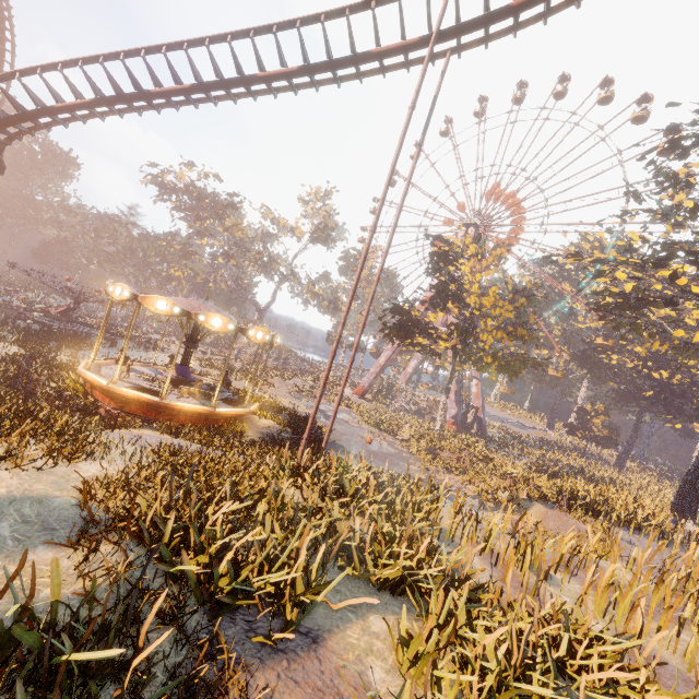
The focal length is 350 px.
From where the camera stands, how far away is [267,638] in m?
4.39

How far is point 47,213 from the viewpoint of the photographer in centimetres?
6888

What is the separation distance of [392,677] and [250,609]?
2120 millimetres

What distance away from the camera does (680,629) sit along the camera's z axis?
7965 mm

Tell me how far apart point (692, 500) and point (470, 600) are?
84.6 ft

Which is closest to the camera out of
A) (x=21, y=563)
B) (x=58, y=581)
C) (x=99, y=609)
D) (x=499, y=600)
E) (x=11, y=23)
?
(x=21, y=563)

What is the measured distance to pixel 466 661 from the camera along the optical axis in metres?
5.25

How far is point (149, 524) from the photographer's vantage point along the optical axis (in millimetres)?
5879

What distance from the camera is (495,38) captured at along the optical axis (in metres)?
12.4

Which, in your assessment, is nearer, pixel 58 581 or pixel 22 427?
pixel 58 581

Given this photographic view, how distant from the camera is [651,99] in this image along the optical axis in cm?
3878

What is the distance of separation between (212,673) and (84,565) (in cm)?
236

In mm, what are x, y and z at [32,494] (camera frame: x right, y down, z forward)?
(-5419, 2471, 5969)

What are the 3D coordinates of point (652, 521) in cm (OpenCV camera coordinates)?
(1622, 921, 1870)

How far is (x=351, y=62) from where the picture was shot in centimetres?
1251

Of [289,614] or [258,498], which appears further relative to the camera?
[258,498]

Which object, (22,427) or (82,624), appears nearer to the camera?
(82,624)

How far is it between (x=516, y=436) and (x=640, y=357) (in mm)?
19245

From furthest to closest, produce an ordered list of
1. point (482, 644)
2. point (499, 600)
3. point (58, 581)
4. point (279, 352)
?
point (279, 352), point (499, 600), point (482, 644), point (58, 581)

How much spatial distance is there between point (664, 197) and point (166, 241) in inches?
2441

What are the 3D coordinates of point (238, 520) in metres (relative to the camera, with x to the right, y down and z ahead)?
(-2.10, 3.24, 6.62)

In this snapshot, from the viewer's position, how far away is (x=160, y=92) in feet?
46.2

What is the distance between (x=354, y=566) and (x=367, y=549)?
0.41 meters
